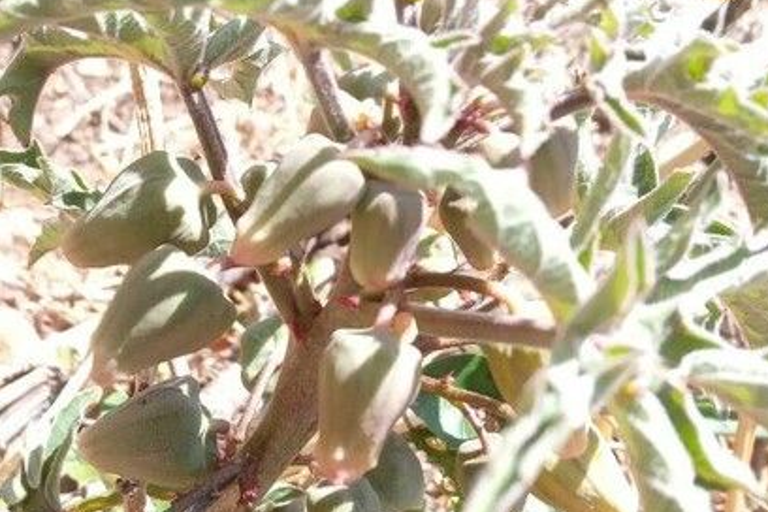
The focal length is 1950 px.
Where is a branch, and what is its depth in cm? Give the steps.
Position in the image: (232, 202)
Edges: (177, 78), (298, 332)
Size in the image = √((298 - 177)² + (332 - 78)²) = 281 px
Real size ≈ 5.9 cm
Distance = focal length × real size / size in the image = 1950 × 5.9 / 281 = 40.9 cm
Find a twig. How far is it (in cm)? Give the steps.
Position in the image: (482, 326)
Edges: (403, 309), (554, 337)
Size in the image = √((554 - 403)² + (337 - 309)²) = 154 px
Real size ≈ 3.0 cm
Distance = focal length × real size / size in the image = 1950 × 3.0 / 154 = 38.0 cm
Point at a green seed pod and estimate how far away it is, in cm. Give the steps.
Position in the image: (362, 398)
Edges: (334, 479), (384, 330)
Size in the image = √((384 - 334)² + (479 - 330)²) = 157 px
Real size ≈ 3.0 cm
Distance = focal length × real size / size in the image = 1950 × 3.0 / 157 = 37.3 cm
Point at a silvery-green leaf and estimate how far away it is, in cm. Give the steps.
Position in the image: (492, 213)
Edges: (364, 149), (588, 283)
Size in the image = √((588 - 364)² + (283 - 149)²) = 261 px
Real size ≈ 4.4 cm
Distance = focal length × real size / size in the image = 1950 × 4.4 / 261 = 32.9 cm
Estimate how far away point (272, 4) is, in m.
0.344
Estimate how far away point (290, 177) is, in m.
0.367
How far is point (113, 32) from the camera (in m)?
0.396
